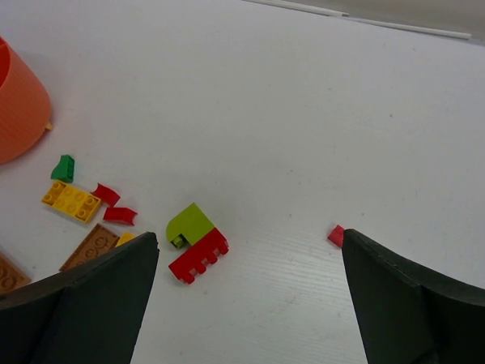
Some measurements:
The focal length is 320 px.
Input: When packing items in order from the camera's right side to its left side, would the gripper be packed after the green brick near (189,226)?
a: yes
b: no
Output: b
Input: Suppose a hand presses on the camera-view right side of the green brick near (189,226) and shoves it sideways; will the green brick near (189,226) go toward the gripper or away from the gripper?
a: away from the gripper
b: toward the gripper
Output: a
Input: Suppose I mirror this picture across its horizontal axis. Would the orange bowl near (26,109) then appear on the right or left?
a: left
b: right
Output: a
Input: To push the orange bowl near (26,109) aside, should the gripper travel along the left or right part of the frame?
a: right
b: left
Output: b
